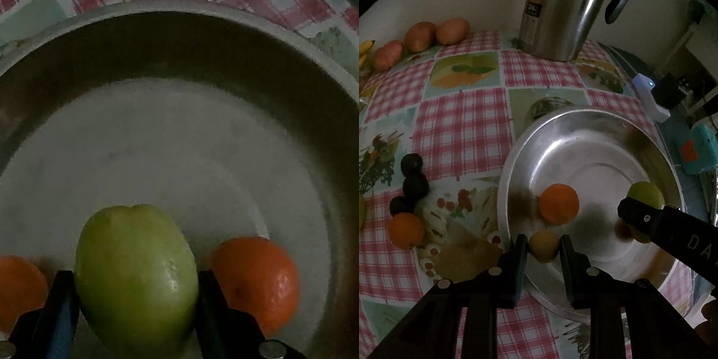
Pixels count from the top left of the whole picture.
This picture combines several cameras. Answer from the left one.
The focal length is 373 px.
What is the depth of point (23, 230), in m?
0.188
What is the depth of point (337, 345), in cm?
12.9
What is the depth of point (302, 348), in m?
0.138
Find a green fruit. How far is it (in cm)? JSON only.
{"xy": [136, 284], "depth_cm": 10.0}
